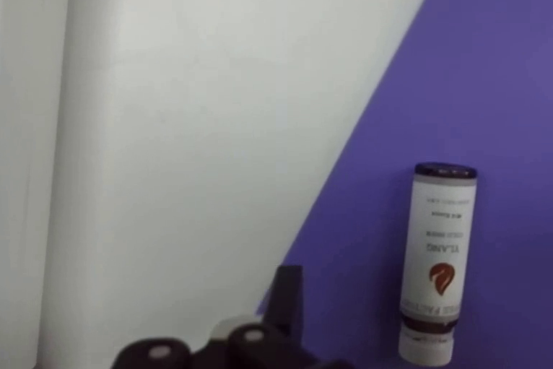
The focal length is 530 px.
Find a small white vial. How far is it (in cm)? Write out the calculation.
Pixel: (438, 247)
Opposite edges: (425, 366), (447, 163)
Apparent size = sqrt((447 - 425)^2 + (366 - 163)^2) = 204 px
Real size ≈ 8.0 cm
Depth = focal length * real size / apparent size = 530 * 8.0 / 204 = 20.8 cm
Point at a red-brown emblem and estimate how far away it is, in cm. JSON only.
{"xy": [442, 277], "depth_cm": 19.8}
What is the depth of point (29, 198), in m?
0.206
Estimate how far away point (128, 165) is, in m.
0.221
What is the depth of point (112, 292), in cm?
23.3
